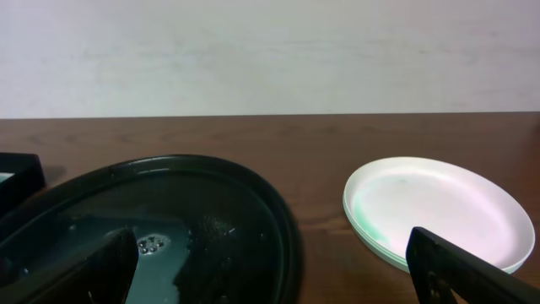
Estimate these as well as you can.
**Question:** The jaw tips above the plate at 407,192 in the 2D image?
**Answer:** no

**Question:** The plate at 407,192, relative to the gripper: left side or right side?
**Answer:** right

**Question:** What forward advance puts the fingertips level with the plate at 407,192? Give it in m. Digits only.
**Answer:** 0.228

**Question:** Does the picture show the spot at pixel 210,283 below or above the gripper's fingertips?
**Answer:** below

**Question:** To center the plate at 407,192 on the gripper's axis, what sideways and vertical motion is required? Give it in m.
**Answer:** 0.180 right / 0.125 down

